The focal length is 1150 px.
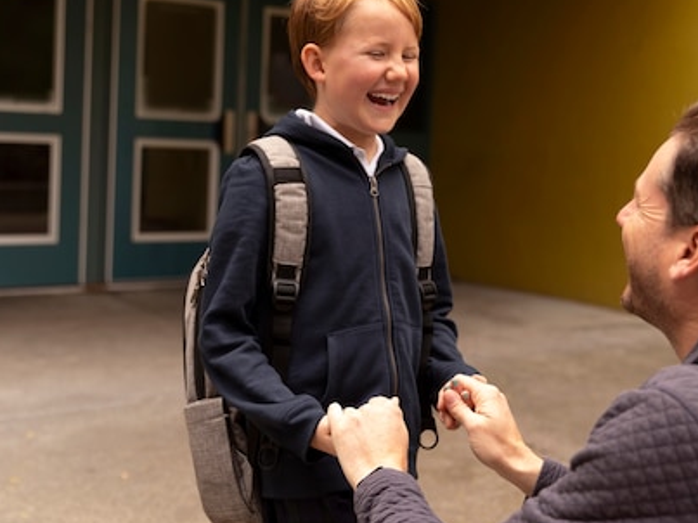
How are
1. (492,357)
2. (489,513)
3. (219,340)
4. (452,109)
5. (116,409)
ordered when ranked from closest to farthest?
(219,340)
(489,513)
(116,409)
(492,357)
(452,109)

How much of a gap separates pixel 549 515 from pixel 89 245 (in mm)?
6870

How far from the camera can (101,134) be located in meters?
7.73

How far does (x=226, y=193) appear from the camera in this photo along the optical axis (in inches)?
75.6

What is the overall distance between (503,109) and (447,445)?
14.8 ft

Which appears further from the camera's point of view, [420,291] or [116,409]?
[116,409]

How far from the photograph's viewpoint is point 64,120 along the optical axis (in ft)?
24.8

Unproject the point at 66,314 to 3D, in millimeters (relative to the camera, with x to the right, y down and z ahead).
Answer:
(-1670, 311, 6911)

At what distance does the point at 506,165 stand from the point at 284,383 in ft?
22.3

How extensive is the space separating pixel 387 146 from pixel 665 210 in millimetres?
906

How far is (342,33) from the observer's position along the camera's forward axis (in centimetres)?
194

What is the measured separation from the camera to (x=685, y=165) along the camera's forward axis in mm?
1247

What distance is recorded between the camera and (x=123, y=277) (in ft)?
25.9

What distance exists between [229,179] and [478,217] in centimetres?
698

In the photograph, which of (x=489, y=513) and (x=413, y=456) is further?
(x=489, y=513)

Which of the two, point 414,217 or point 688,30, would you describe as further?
point 688,30

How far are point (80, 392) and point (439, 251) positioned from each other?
126 inches

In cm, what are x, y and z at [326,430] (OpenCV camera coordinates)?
(-3, 25, 172)

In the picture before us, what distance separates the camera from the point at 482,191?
8764mm

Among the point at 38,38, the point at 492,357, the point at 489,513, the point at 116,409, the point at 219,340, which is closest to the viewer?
the point at 219,340

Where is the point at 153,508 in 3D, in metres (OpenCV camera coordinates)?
(-0.62, 0.79, 3.73)

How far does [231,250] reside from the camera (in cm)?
187

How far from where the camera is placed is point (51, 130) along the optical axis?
7.54 meters
